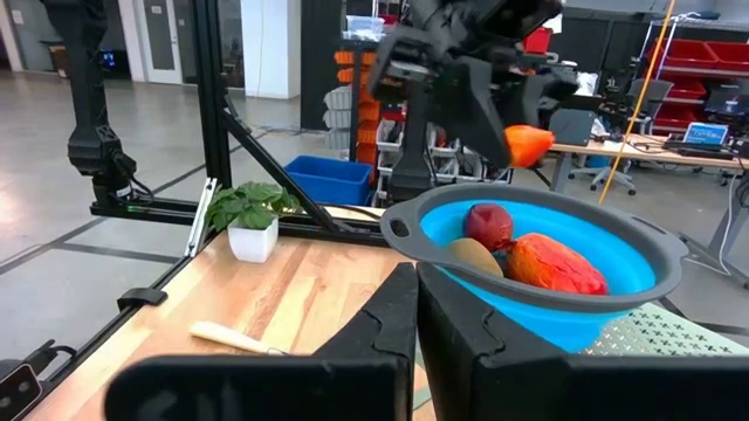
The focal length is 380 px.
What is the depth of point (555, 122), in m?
2.069
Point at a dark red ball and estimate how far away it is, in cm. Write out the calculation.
Position in the image: (488, 225)
Edge pixels: (465, 227), (512, 227)
Size in the image = 512 - 465 = 47 px
Physical size ≈ 4.4 cm
Depth = focal length × physical size / size in the image = 380 × 4.4 / 47 = 35.6 cm
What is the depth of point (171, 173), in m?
3.099
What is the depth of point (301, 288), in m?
0.598
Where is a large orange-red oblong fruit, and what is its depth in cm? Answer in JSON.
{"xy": [551, 262], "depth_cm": 31.2}
